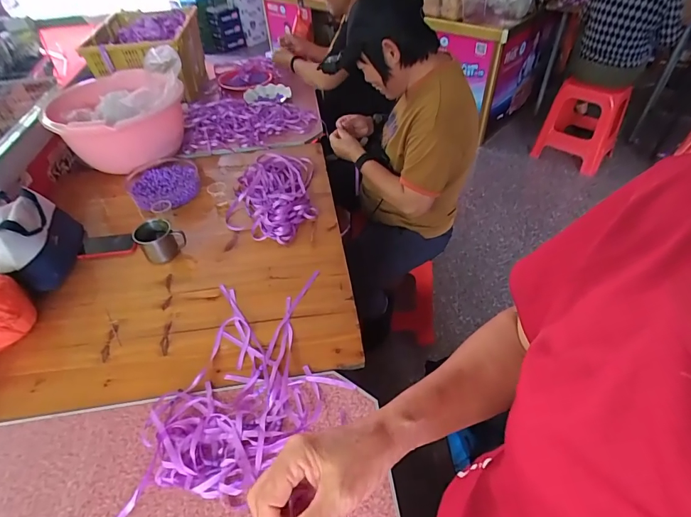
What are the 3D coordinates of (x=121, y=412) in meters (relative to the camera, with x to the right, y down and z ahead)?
(-0.390, 0.268, 0.689)

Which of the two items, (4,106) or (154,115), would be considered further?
(4,106)

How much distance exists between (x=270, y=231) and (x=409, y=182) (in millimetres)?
363

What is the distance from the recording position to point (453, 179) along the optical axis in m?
1.03

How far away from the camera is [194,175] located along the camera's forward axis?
1.16m

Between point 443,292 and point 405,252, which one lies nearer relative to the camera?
point 405,252

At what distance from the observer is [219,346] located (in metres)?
0.78

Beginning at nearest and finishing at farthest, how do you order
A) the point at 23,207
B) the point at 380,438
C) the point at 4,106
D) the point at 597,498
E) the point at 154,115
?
the point at 597,498 → the point at 380,438 → the point at 23,207 → the point at 154,115 → the point at 4,106

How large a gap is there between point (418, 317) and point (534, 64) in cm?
156.0

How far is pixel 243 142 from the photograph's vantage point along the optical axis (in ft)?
4.32

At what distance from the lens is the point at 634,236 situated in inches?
9.06

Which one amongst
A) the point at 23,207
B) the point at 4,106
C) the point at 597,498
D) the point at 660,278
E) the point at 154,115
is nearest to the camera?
the point at 597,498

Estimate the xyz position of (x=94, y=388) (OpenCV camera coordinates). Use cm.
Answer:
(-45.9, 23.9, 72.7)

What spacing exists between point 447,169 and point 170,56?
3.142ft

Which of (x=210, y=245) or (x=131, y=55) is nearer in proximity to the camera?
(x=210, y=245)

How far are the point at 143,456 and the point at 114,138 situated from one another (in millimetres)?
879

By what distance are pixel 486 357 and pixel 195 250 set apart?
764 millimetres

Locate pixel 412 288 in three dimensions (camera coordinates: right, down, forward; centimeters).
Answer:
(24.5, 11.0, 144.7)

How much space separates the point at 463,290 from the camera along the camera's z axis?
1692 millimetres

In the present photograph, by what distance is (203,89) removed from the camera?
5.572 feet

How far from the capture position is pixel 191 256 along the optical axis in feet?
3.12

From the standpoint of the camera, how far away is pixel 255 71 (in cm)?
183.1

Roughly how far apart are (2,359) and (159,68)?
3.187 ft
